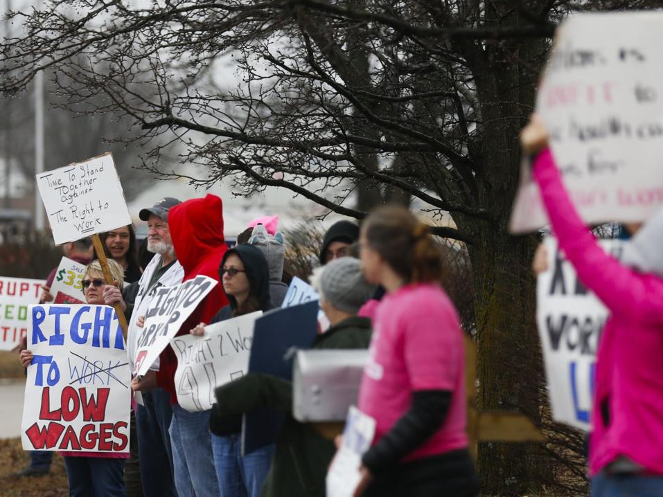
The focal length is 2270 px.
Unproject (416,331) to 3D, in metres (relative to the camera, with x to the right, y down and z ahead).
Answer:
(0.23, 0.23, 6.25)

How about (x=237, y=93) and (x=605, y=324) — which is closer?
(x=605, y=324)

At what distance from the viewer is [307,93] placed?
13.0m

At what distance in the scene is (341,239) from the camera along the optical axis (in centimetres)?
1053

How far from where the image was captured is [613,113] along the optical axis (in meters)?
6.17

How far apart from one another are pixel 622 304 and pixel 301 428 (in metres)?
2.54

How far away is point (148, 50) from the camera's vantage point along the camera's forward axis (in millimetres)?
15317

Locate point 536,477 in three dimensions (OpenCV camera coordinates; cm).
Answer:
(124, 139, 1375)

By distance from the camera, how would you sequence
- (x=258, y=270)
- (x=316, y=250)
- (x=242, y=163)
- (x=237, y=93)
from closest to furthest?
(x=258, y=270), (x=242, y=163), (x=237, y=93), (x=316, y=250)

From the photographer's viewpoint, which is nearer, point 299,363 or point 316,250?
point 299,363

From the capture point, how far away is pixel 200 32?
13.8 m

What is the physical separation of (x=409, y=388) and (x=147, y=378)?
5.54 metres

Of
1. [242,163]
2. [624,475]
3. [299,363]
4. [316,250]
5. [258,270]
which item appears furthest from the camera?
[316,250]

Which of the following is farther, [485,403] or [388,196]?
[388,196]

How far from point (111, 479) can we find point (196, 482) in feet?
4.14

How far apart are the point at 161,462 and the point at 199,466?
1.70 meters

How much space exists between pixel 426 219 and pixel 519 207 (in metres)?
16.4

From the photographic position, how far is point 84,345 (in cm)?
1299

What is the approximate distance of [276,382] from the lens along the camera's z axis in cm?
822

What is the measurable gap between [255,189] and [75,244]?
12.9 ft

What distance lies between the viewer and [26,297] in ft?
57.2

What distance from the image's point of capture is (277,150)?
1342 cm

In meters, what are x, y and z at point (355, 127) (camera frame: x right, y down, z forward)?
(0.15, -0.76, 14.24)
